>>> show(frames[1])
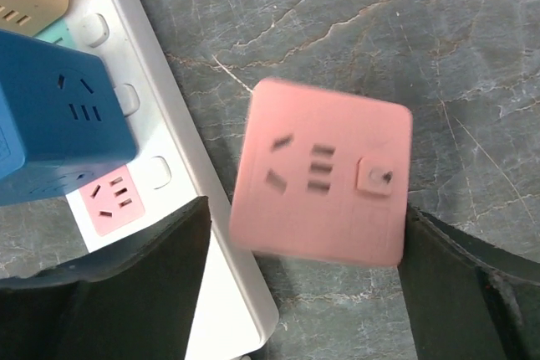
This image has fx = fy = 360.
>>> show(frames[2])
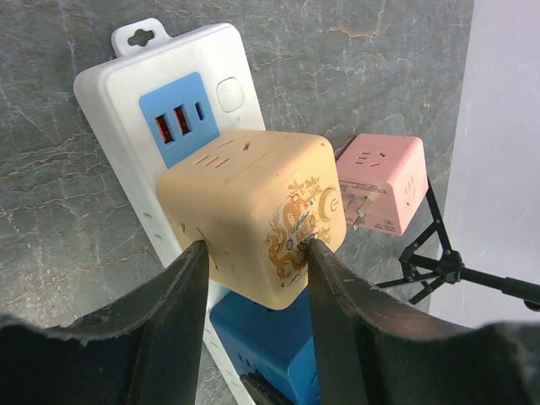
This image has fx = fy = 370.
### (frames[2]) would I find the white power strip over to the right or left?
left

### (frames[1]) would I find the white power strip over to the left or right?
left

